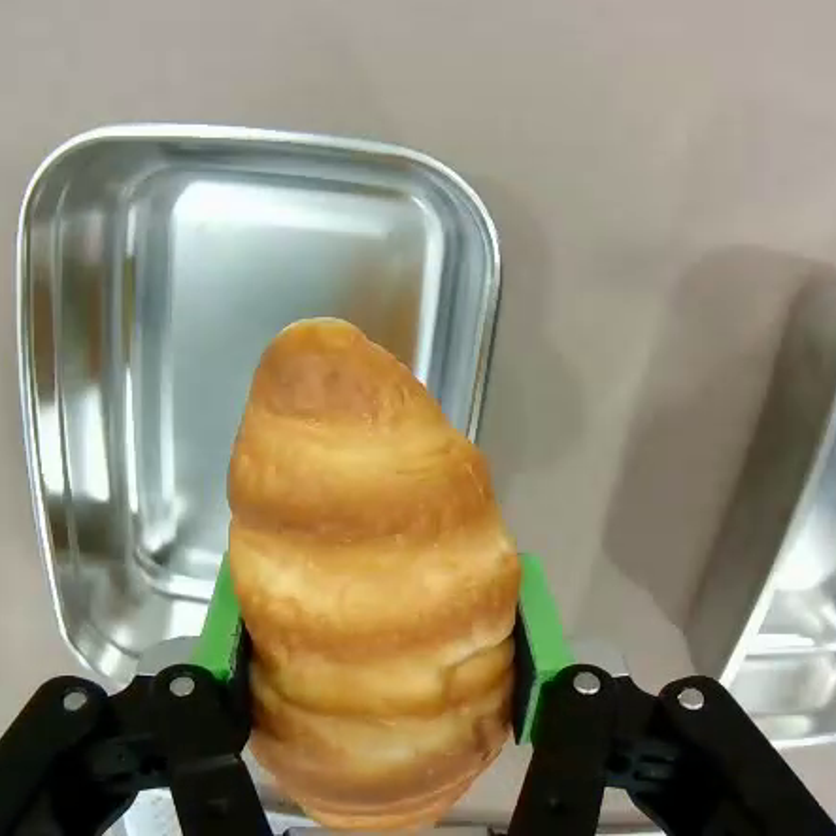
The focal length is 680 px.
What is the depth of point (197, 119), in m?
0.205
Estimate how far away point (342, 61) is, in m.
0.197
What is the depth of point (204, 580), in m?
0.256
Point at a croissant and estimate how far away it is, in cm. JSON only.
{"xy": [374, 567], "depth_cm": 10.4}
